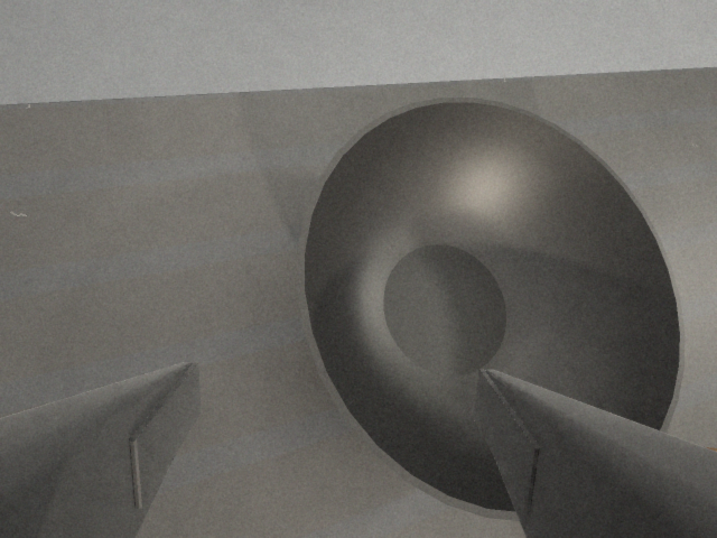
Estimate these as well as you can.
- depth of the bowl at (480, 283): 0.256 m
- the spot at (437, 137) range from camera: 0.224 m
- depth of the spot at (269, 132): 0.253 m
